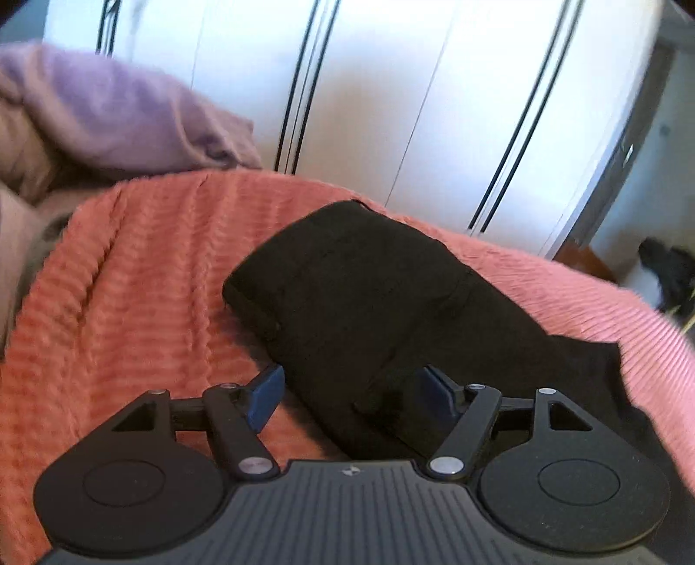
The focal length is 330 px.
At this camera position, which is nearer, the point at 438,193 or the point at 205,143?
the point at 205,143

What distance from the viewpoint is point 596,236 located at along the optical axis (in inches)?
89.31

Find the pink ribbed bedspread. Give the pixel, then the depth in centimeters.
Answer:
(143,278), 21.7 centimeters

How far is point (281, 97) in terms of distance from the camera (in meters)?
1.050

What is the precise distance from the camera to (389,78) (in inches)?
39.68

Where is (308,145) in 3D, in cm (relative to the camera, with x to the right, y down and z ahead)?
(-15.9, -59.7, 118.4)

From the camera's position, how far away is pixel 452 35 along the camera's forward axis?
2.870ft

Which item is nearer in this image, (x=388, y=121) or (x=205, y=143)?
(x=205, y=143)

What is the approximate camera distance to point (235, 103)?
105.0 cm

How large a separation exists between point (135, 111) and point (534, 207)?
1.587 metres

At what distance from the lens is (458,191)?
52.34 inches

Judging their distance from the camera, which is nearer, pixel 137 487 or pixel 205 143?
pixel 137 487

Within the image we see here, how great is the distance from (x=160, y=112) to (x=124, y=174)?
99 millimetres

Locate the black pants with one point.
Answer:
(369,296)

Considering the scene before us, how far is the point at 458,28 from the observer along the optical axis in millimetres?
850

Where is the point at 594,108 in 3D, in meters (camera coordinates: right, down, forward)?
(1.113, -0.864, 0.994)

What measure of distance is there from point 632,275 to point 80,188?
2462mm

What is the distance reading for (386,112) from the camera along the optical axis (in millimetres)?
1105

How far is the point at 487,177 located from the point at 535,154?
0.874 feet
